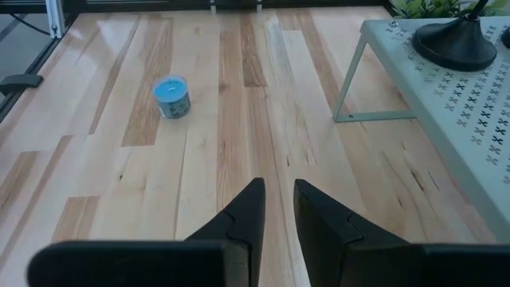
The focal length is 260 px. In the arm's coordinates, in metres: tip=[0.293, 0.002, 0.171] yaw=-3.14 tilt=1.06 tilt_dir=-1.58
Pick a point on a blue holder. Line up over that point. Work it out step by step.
Blue holder: at (171, 96)
Spot straight below the gripper: (262, 286)
Error right in the picture ≈ -0.128 m
Error up in the picture ≈ 0.231 m
Picture right, in the arm's axes = (cos(yaw), sin(yaw)) = (cos(-3.14), sin(-3.14)) = (-1.000, -0.002)
Picture up, in the arm's axes = (-sin(yaw), cos(yaw)) = (0.002, -1.000)
Move = error right × picture right + error up × picture up = -0.128 × (-1.000, -0.002) + 0.231 × (0.002, -1.000) = (0.128, -0.231) m
Goal = tip + move = (0.293, 0.002) + (0.128, -0.231) = (0.421, -0.229) m
Length of the move = √(0.128² + (-0.231)²) = 0.264 m
Lined up before moving (within 0.02 m)? 0.264 ≥ 0.02, so no
